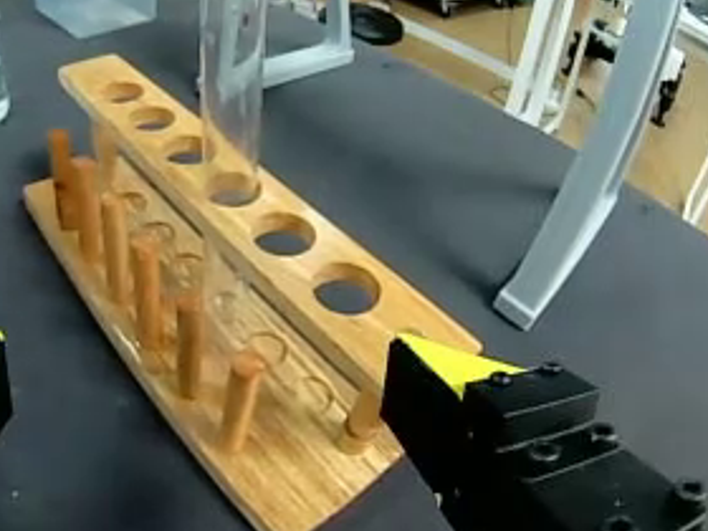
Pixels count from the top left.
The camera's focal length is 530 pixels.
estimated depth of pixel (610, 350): 28.7 centimetres.
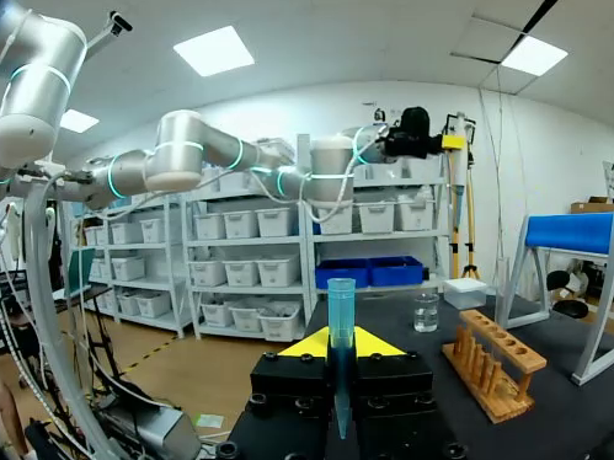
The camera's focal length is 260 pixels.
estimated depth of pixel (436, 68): 208.0 centimetres.
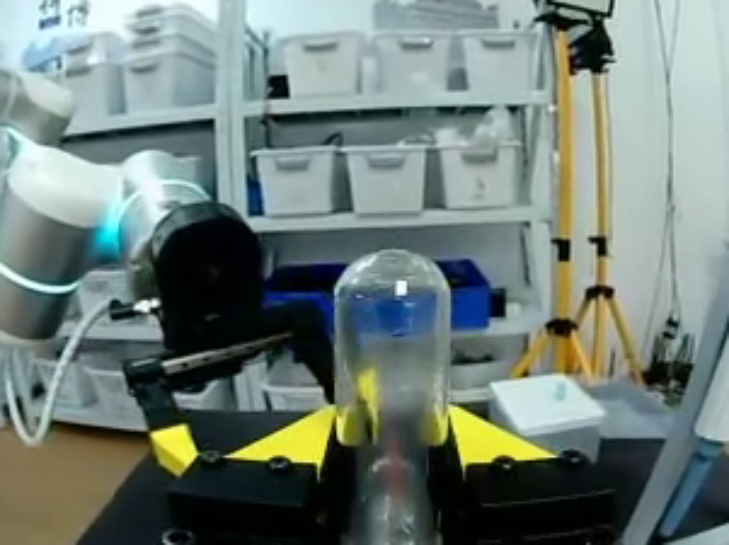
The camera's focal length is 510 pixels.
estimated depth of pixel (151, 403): 25.9 centimetres.
